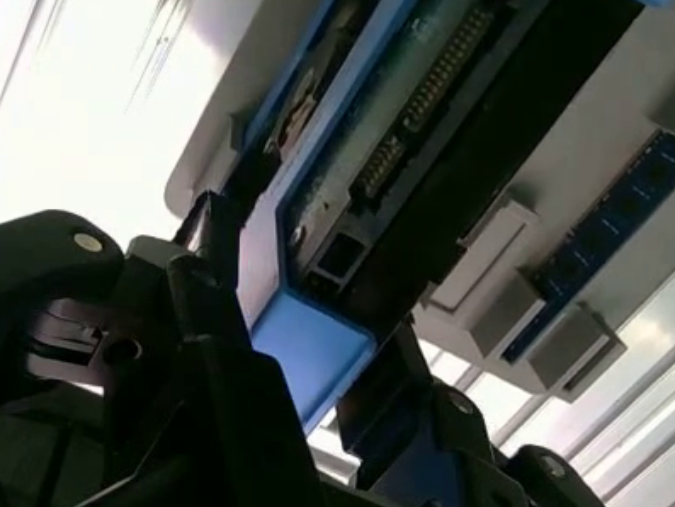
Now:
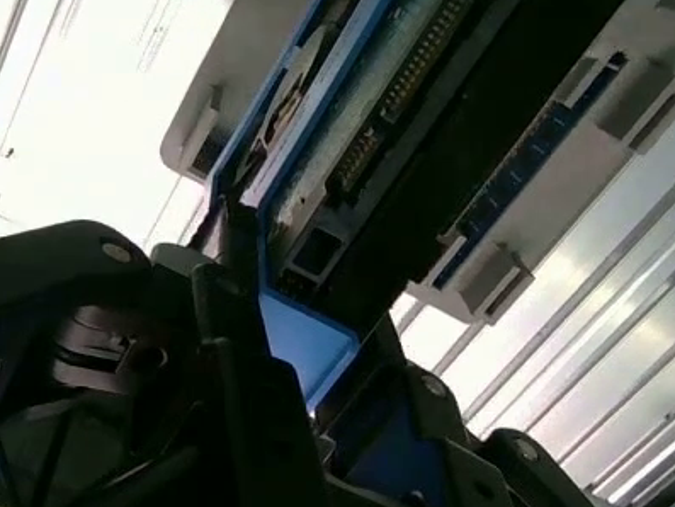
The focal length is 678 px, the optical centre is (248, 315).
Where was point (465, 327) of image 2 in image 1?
[530, 396]
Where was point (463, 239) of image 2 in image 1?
[541, 303]
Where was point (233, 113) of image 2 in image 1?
hidden
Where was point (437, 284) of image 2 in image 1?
[507, 356]
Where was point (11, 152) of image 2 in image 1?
out of view
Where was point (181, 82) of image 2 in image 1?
[192, 107]
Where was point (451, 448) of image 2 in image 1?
on the gripper
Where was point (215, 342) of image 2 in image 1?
on the gripper
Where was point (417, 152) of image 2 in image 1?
moved
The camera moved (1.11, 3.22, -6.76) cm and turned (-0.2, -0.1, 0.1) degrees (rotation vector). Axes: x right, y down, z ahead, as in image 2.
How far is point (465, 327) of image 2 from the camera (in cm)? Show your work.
In image 1: (530, 396)
Lens distortion: small
With the camera's turn undone = (530, 396) rotated by (0.2, 0.1, -0.1) degrees = (531, 393)
Parallax in x = 531 - 465 = 66 px
Pixels from centre = 531 - 248 = 283 px
Depth = (focal length * move right - pixels from centre * move ahead) / parallax = (678 * 1.11 - 283 * (-6.76)) / 66 = (752.58 - (-1913.08)) / 66 = 2665.66 / 66 = 40.4 cm
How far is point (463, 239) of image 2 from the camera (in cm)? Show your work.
In image 1: (541, 303)
Lens distortion: small
With the camera's turn undone = (541, 303) rotated by (0.2, 0.1, -0.1) degrees = (542, 300)
Parallax in x = 542 - 463 = 79 px
Pixels from centre = 542 - 248 = 294 px
Depth = (focal length * move right - pixels from centre * move ahead) / parallax = (678 * 1.11 - 294 * (-6.76)) / 79 = (752.58 - (-1987.44)) / 79 = 2740.02 / 79 = 34.7 cm
